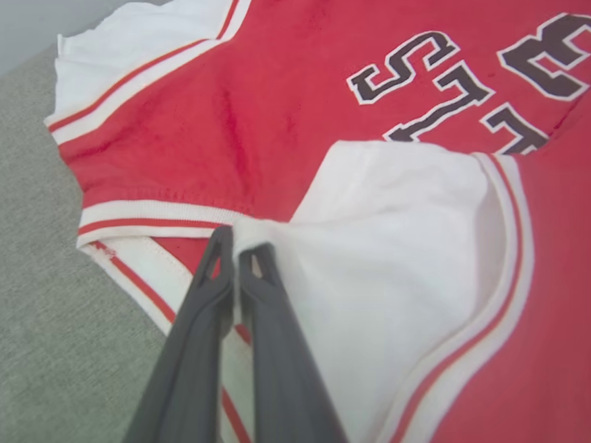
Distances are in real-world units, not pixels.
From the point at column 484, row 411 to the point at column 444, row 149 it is 4.1 in.
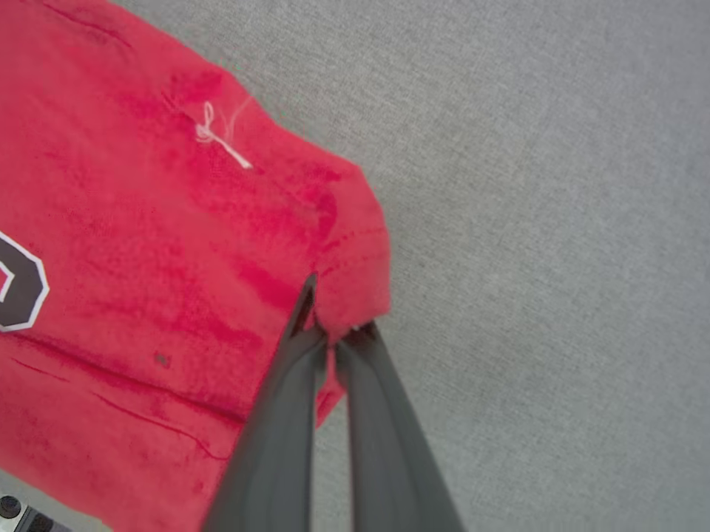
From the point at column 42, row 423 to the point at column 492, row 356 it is 9.0 in.
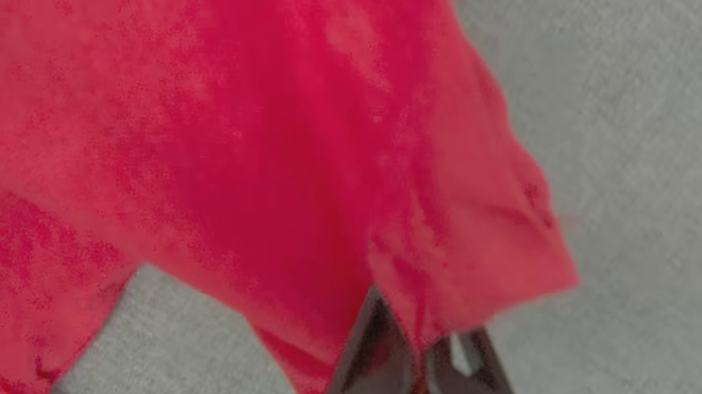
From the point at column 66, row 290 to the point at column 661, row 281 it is 7.8 in.
